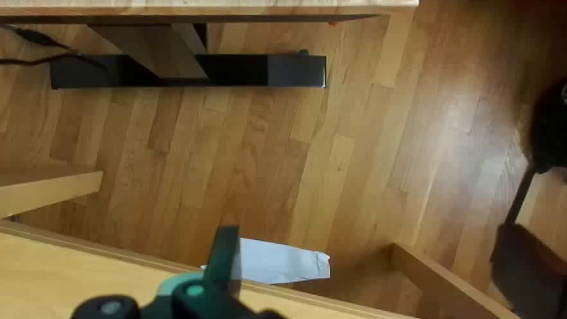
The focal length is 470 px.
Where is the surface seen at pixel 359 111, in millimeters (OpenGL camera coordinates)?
(193, 123, -1218)

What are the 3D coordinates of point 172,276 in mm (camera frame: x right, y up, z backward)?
(-112, -118, -470)

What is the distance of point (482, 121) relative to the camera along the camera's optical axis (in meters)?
1.234

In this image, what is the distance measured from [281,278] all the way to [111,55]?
70.2 centimetres

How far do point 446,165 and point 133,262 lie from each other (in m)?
0.961

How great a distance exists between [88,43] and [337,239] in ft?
2.615

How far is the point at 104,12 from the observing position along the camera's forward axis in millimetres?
474

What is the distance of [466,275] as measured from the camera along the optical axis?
125.4 cm

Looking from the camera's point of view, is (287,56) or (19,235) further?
(287,56)

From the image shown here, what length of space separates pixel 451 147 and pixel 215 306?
47.82 inches

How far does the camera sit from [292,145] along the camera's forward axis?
121.5 cm

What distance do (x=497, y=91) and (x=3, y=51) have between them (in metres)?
1.250

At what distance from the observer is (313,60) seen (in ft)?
3.864

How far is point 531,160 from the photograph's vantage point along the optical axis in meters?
1.246

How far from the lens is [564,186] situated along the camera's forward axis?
125.5 centimetres

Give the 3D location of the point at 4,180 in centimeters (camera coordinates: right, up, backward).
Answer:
(-48.7, -3.7, -82.1)

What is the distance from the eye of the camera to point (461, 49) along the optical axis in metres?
1.224

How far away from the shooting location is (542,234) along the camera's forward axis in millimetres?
1259

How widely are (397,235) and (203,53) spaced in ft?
2.226

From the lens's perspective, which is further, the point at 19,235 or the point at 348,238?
the point at 348,238
